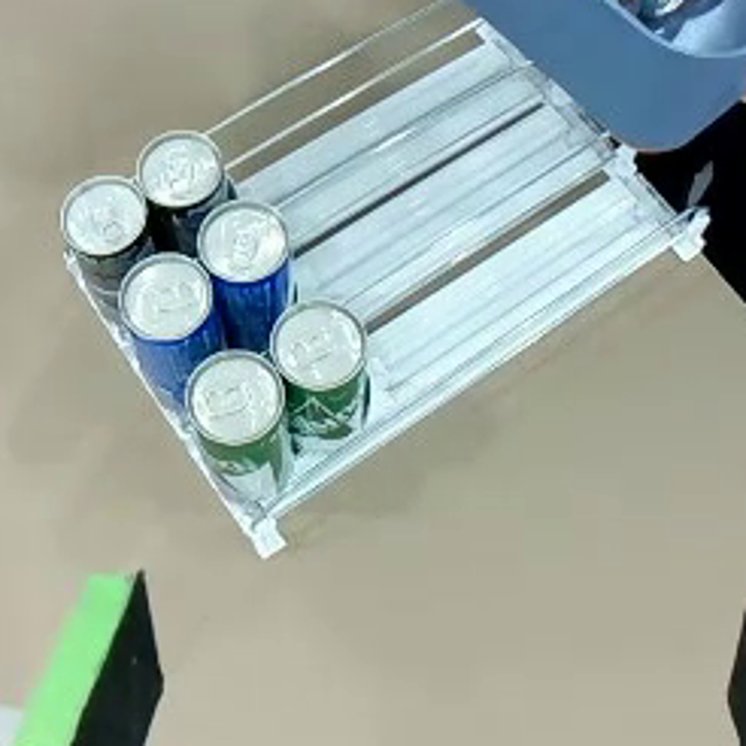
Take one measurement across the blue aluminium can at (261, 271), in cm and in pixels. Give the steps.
True span ≈ 4.3 cm
Edge pixels: (213, 287), (288, 263)
Span in pixels = √((288 − 213)² + (287 − 263)²) = 79 px
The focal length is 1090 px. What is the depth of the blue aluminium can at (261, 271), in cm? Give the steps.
Distance from the camera = focal length × true span / span in pixels = 1090 × 4.3 / 79 = 59.3 cm
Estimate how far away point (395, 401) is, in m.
0.709
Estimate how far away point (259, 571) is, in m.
0.663
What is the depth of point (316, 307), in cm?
58.8
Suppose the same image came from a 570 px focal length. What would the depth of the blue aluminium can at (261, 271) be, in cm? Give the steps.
Distance from the camera = focal length × true span / span in pixels = 570 × 4.3 / 79 = 31.0 cm
